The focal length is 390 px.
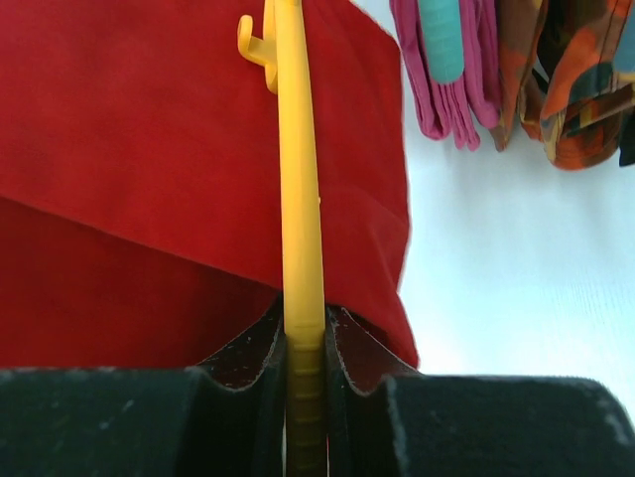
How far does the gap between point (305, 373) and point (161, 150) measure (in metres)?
0.10

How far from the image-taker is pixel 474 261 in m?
0.43

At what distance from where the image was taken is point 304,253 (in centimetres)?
10.3

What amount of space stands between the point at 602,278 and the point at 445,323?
157 mm

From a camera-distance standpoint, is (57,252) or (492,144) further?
(492,144)

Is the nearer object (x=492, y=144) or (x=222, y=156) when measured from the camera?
(x=222, y=156)

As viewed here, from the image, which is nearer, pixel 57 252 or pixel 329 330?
pixel 329 330

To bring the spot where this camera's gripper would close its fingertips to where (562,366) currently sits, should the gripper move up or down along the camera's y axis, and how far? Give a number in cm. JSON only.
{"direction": "down", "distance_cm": 10.1}

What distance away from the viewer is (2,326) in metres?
0.11

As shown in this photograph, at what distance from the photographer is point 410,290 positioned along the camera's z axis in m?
0.45

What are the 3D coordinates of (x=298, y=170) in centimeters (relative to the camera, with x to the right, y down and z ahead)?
(-0.5, -2.0, 10.9)

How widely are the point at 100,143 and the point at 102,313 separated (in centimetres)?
5.9

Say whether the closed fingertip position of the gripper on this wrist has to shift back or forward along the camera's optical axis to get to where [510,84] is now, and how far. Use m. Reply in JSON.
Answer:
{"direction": "forward", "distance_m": 0.152}

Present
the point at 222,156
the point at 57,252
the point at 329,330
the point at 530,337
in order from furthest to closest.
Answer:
the point at 530,337 > the point at 222,156 > the point at 57,252 > the point at 329,330

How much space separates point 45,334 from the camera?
0.12m

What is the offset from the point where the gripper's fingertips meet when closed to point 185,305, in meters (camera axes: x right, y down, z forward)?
(-0.044, 0.003, -0.010)

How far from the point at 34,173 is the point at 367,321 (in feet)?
0.40

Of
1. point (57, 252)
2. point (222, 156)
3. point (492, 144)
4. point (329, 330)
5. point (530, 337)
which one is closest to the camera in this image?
point (329, 330)

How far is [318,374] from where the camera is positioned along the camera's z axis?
3.82 inches

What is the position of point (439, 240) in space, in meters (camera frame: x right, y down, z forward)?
(0.140, -0.001, 0.447)

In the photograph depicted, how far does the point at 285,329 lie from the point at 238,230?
0.06 metres

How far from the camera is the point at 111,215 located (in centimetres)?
12.9

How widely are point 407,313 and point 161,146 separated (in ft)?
1.18

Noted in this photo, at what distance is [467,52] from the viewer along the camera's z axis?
26.9 centimetres

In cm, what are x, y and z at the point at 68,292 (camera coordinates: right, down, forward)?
(-7.9, 1.6, 12.3)

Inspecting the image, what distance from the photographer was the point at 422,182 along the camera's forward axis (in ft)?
1.54

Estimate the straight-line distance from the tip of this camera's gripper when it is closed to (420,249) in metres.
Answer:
0.33
